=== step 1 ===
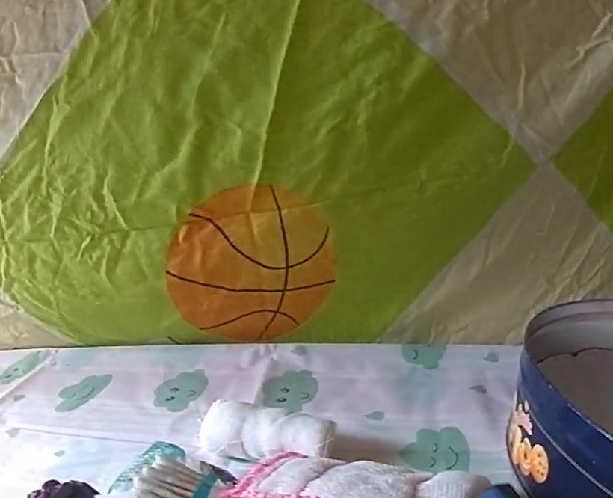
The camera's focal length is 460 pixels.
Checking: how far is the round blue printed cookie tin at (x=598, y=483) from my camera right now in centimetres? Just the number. 15.5
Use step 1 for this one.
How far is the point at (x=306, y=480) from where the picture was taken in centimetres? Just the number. 18.0
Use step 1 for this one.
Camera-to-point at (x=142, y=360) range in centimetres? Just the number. 41.3
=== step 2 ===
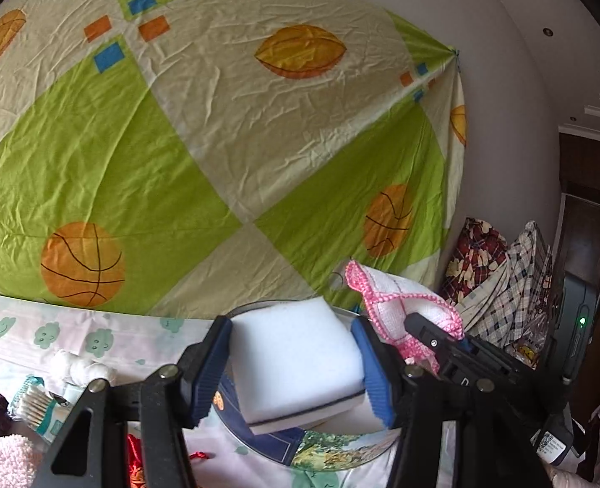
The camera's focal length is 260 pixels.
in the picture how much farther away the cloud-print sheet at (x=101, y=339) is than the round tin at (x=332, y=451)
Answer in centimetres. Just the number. 10.2
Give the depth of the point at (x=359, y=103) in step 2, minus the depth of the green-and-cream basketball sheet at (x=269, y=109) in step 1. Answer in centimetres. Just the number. 6.0
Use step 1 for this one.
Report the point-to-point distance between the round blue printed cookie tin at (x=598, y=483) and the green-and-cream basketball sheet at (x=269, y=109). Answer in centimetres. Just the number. 32.1
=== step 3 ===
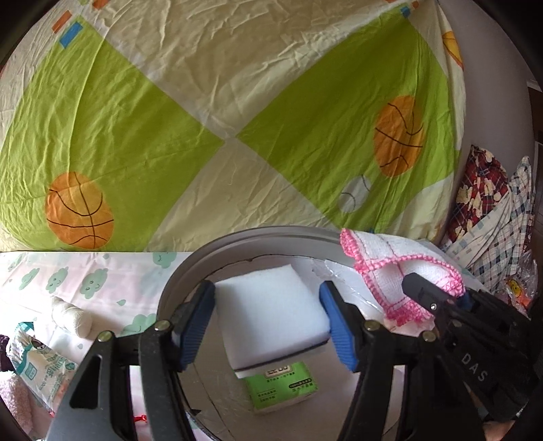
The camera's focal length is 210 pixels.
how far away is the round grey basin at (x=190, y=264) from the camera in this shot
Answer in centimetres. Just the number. 19.9
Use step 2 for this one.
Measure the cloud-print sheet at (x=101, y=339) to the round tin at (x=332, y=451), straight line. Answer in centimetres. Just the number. 32.9
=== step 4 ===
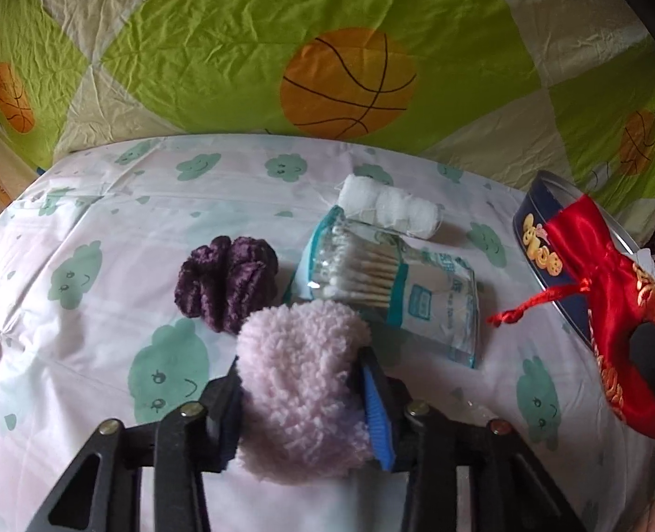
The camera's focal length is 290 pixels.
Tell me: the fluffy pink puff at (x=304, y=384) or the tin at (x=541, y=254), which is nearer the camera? fluffy pink puff
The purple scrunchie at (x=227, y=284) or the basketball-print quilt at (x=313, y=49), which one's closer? purple scrunchie
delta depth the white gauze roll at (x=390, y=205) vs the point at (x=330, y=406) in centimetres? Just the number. 12.1
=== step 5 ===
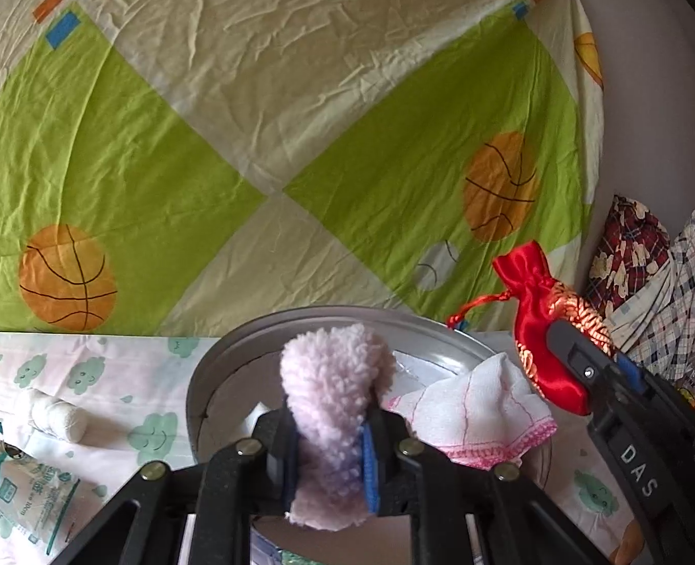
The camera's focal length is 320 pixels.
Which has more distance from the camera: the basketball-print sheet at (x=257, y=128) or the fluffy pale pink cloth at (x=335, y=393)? basketball-print sheet
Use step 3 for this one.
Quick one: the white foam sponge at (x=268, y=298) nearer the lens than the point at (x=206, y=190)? yes
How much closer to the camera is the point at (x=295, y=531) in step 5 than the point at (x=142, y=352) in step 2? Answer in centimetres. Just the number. 12.9
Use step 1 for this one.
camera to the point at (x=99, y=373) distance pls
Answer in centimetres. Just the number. 39.8
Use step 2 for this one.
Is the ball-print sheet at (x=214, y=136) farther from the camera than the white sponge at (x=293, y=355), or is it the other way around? ball-print sheet
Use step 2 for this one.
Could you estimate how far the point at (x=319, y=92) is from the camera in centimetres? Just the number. 35.9
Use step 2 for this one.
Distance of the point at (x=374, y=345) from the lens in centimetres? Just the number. 9.2
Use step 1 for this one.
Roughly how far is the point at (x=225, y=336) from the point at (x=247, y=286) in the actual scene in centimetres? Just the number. 6.5
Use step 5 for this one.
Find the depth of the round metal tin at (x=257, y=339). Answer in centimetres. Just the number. 28.5
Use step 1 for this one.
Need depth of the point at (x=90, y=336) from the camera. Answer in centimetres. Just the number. 43.4
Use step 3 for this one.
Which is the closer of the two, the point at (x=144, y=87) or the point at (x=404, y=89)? point at (x=144, y=87)
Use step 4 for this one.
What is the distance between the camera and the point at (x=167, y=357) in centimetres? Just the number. 12.4
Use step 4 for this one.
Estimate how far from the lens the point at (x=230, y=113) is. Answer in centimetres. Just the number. 29.4
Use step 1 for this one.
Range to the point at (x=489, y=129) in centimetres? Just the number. 34.2
